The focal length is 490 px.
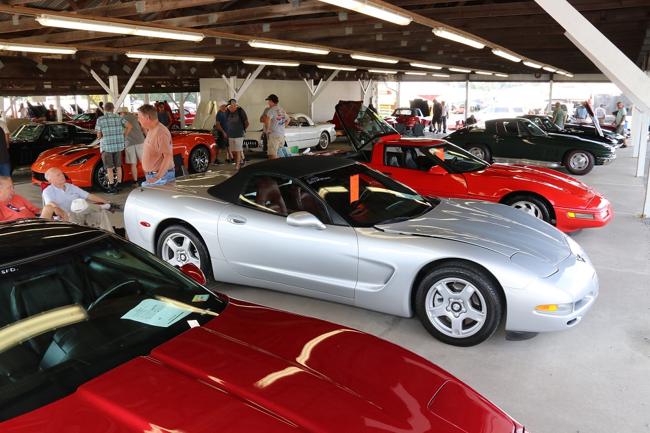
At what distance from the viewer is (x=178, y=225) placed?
197 inches

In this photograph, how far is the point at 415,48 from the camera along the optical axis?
1477cm

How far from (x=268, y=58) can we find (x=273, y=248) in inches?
500

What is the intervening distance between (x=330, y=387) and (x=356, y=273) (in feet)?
6.90

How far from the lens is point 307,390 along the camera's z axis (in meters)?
1.95

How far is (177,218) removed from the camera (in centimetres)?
493

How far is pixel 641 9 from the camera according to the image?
8406mm

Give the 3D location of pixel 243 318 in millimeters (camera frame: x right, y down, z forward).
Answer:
(-417, 520, 2521)

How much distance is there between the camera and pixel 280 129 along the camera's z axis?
37.8ft

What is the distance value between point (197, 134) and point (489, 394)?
10.4 meters

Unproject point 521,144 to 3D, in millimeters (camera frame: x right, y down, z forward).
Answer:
(4974, -1833, 12469)

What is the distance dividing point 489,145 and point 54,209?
1095 cm

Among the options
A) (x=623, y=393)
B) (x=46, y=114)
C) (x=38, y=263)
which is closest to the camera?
(x=38, y=263)

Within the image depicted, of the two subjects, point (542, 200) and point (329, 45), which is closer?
point (542, 200)

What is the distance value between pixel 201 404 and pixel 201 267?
3.19 metres

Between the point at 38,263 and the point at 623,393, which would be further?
the point at 623,393

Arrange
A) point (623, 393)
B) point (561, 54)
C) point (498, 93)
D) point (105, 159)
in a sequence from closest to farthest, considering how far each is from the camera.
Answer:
point (623, 393) < point (105, 159) < point (561, 54) < point (498, 93)

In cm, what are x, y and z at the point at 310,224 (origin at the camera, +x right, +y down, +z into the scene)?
(-12, 7, 409)

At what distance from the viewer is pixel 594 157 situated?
38.4 ft

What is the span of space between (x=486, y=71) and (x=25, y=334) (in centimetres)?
2701

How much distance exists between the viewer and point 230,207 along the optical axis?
4.73m

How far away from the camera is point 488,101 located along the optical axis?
6225cm

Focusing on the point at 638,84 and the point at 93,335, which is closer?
the point at 93,335
